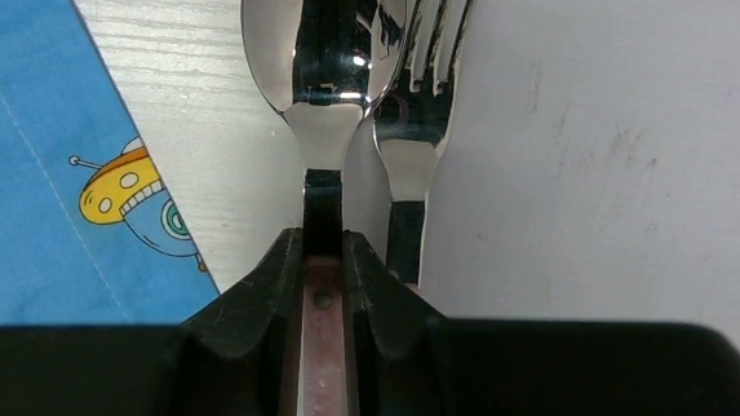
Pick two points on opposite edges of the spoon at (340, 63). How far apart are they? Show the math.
Real size ≈ 3.7 cm
Endpoints: (249, 63), (397, 63)
Size in the image = 397 − 249 = 148 px
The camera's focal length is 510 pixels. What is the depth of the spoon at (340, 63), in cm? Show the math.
Distance from the camera = focal length × real size / size in the image = 510 × 3.7 / 148 = 12.8 cm
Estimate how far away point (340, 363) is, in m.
0.14
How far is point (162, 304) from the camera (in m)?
0.16
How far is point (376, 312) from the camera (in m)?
0.08
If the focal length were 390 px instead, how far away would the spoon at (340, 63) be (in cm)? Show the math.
Distance from the camera = focal length × real size / size in the image = 390 × 3.7 / 148 = 9.8 cm
